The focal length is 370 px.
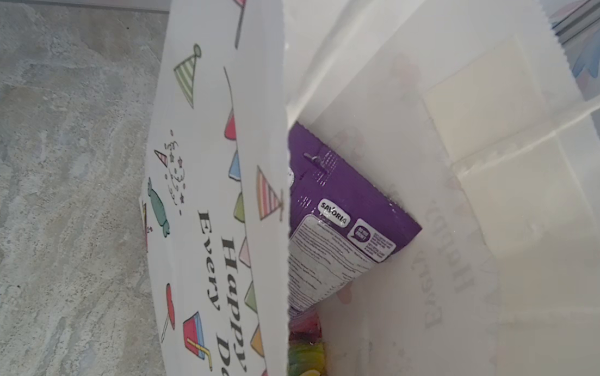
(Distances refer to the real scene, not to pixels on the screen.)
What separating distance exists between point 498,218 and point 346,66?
10.4cm

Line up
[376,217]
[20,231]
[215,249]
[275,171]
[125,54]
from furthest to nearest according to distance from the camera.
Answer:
[125,54] > [20,231] > [376,217] > [215,249] > [275,171]

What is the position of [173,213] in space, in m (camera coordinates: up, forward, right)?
(-0.012, 0.164, -0.057)

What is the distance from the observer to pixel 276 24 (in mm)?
83

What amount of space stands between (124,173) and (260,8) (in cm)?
28.4

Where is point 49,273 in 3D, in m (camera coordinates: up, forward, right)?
(-0.064, 0.279, -0.200)

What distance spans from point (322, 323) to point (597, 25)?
2.473 feet

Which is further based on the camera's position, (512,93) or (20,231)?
(20,231)

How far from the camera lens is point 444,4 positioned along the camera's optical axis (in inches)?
6.41

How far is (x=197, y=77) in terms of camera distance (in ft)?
0.401

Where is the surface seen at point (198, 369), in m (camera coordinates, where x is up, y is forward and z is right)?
(-0.076, 0.152, -0.045)

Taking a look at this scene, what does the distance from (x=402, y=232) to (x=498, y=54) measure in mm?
103

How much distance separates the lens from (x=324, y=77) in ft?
0.677

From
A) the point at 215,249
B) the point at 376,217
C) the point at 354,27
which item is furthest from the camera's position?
the point at 376,217

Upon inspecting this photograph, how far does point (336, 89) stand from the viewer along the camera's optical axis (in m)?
0.217

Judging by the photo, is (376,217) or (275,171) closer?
(275,171)

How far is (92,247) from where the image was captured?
11.73 inches

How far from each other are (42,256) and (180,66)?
0.239m

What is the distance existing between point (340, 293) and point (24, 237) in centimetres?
25.5

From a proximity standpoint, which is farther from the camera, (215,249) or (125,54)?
(125,54)

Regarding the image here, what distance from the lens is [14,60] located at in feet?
1.060

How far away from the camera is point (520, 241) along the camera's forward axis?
171mm

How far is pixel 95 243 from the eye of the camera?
0.982 feet
